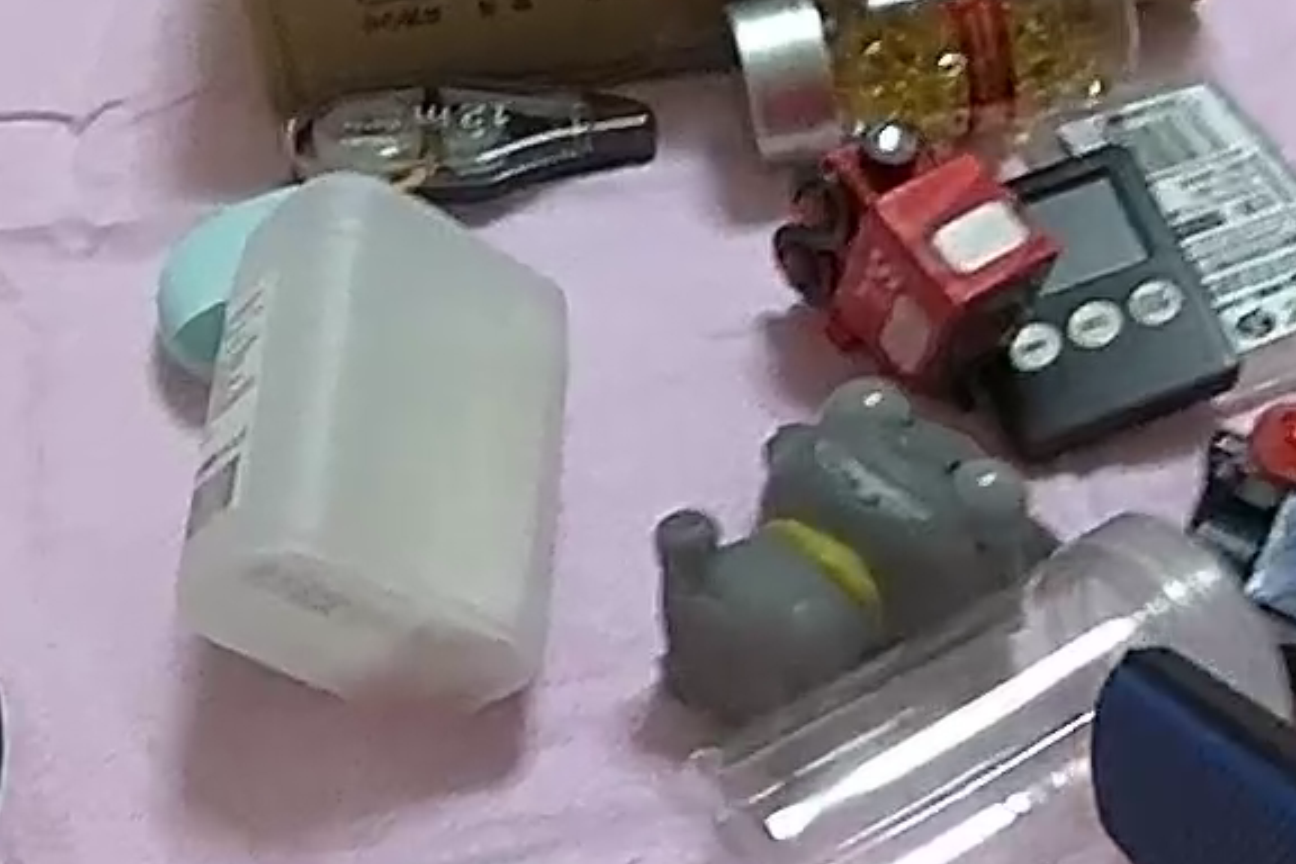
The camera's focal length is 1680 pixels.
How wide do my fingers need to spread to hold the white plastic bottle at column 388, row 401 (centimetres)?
approx. 6.4 cm
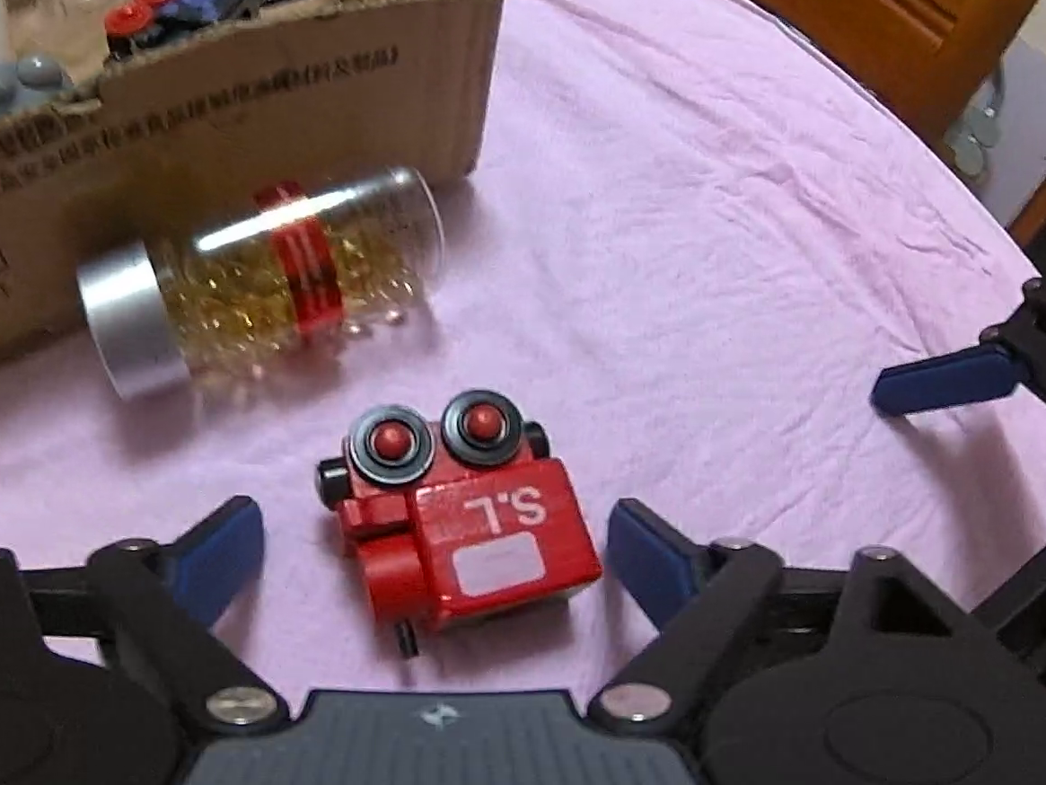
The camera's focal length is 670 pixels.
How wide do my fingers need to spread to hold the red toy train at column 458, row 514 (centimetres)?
approx. 4.8 cm
